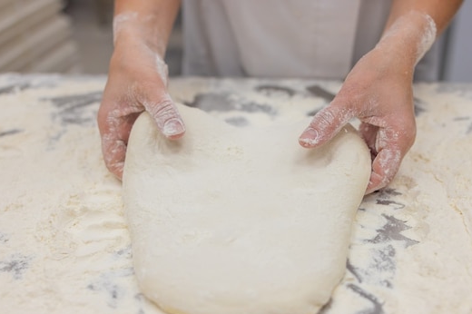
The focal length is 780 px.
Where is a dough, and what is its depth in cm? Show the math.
Pixel: (240, 218)
Edges: (127, 216), (350, 221)
Size in the image = √((350 − 127)² + (221 − 216)²) = 223 px
Physical size ≈ 25.0 cm
Depth = focal length × physical size / size in the image = 780 × 25.0 / 223 = 87.4 cm
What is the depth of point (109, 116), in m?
1.02
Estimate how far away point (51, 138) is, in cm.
111.8
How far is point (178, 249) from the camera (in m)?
0.84
